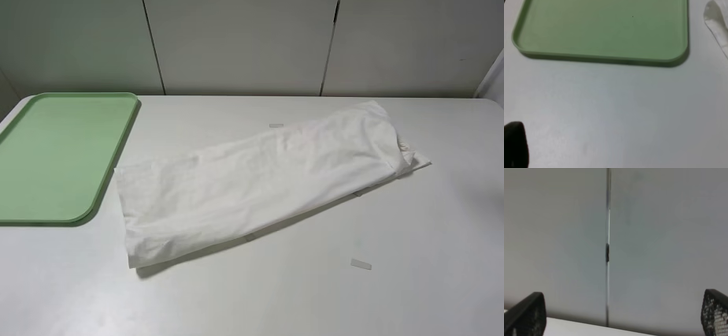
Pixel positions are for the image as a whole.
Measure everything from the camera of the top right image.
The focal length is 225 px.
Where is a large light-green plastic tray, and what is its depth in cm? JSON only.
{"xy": [605, 4], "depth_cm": 29.1}
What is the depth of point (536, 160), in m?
0.215
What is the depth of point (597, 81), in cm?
25.0
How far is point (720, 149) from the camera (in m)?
0.215
